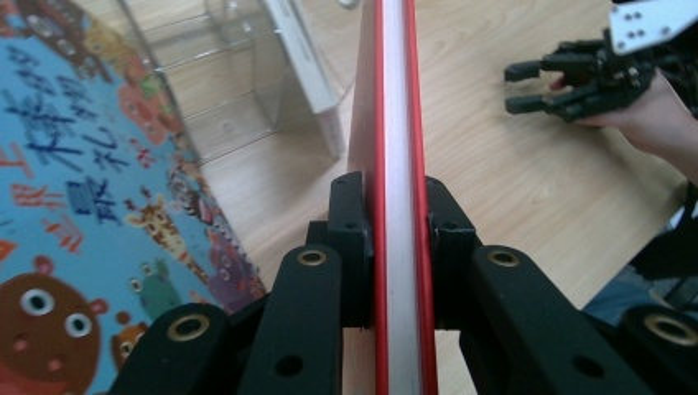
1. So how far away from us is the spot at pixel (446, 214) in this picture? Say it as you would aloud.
Three inches
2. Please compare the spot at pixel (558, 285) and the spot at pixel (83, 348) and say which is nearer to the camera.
The spot at pixel (83, 348)
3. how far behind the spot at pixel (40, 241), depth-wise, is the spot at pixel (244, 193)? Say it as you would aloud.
Eight inches
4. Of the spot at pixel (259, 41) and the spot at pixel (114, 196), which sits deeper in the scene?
The spot at pixel (259, 41)
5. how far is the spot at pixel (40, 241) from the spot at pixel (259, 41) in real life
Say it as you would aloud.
Eight inches
